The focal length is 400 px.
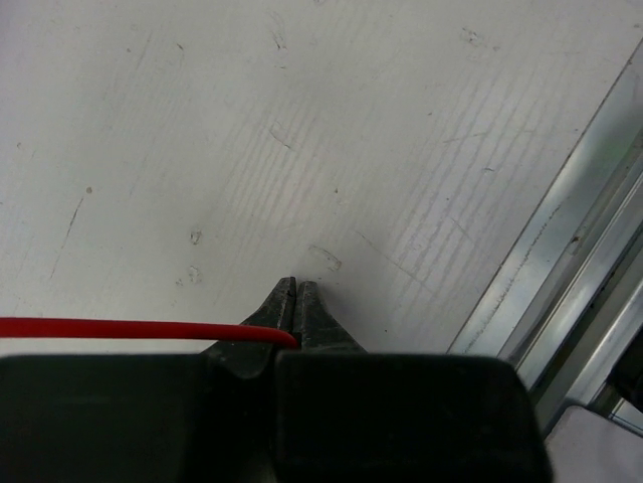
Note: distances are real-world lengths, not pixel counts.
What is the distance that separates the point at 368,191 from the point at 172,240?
79 millimetres

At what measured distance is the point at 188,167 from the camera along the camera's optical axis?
0.15 metres

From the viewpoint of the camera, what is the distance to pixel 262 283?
6.06 inches

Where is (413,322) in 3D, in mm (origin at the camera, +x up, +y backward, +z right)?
(-29, -149, 38)

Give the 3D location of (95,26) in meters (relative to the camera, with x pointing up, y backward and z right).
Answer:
(0.083, -0.148, -0.083)

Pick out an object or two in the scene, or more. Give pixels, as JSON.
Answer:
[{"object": "red cable", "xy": [121, 328]}]

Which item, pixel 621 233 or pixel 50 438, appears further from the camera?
pixel 621 233

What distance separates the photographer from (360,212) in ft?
0.48

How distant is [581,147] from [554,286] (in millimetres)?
51

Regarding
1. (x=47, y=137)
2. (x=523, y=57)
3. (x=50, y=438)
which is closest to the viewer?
(x=50, y=438)

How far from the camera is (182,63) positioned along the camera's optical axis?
0.15 metres

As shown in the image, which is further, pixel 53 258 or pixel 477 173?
pixel 53 258

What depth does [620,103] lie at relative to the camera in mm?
134

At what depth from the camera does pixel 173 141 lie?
150 mm

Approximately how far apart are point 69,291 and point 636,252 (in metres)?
0.22

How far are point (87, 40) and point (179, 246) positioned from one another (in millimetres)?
85

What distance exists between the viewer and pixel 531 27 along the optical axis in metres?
0.13

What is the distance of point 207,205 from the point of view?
15.2 centimetres
